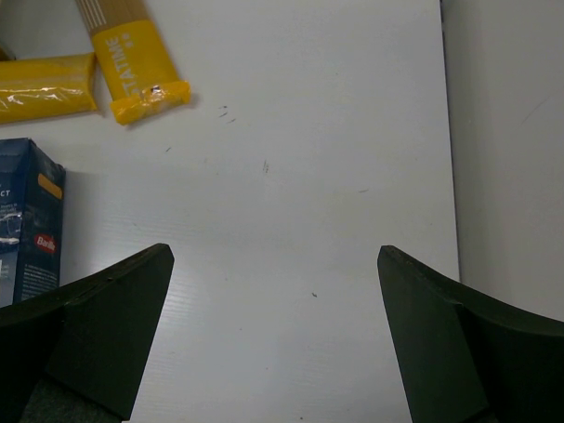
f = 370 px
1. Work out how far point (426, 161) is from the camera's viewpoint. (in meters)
0.451 m
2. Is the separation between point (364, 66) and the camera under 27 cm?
no
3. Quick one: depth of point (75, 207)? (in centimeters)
40.3 cm
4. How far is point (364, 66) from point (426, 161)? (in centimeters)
15.7 cm
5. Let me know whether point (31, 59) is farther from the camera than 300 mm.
yes
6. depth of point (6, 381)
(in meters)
0.067 m
